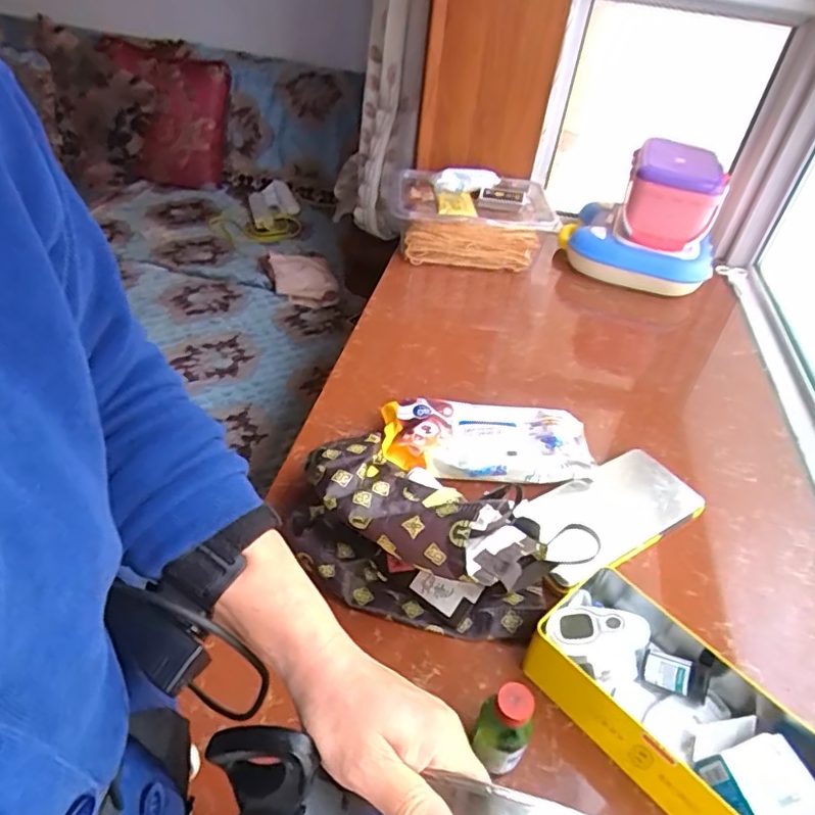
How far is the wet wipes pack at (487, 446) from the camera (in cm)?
80.7
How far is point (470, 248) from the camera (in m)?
1.18
